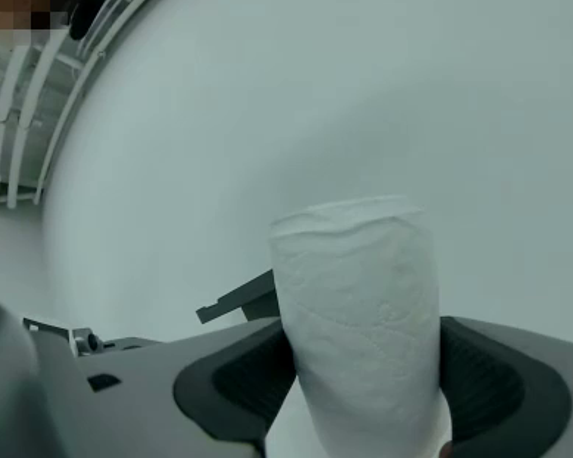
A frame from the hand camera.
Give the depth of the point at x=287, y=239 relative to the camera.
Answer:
about 0.071 m
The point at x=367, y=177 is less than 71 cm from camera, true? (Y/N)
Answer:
Y
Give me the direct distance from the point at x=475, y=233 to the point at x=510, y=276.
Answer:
about 0.082 m
